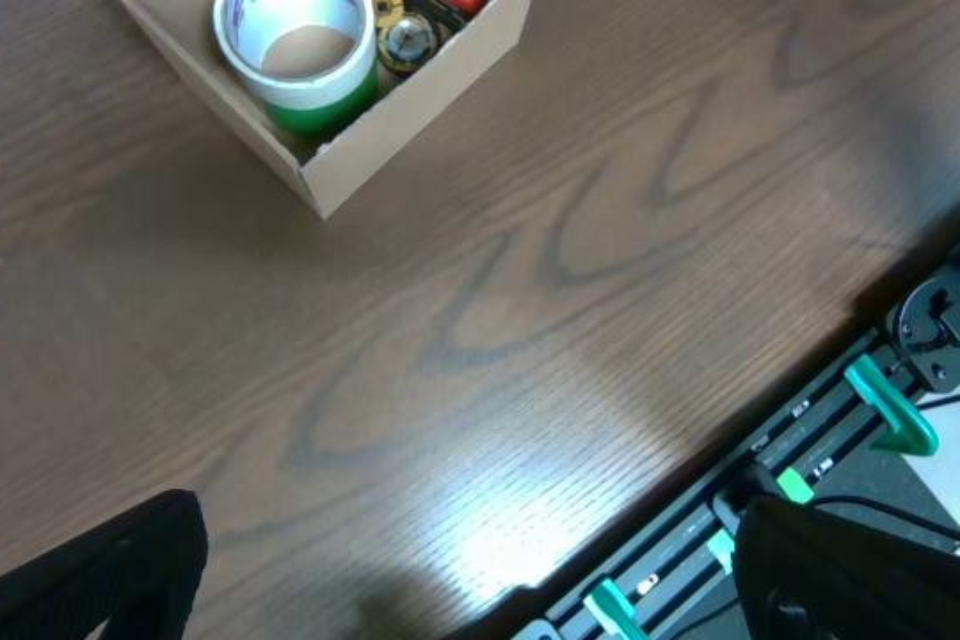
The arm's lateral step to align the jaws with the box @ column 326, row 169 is 7.8 cm left.
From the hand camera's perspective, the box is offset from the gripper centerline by 0.7 cm up.
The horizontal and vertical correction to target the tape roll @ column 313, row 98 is 8.8 cm left and 4.2 cm up.
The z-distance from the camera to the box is 32.1 cm.
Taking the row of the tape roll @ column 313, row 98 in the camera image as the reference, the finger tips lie below it.
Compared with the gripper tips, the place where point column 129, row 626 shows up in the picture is lower.
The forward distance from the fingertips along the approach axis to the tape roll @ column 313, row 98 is 28.4 cm.
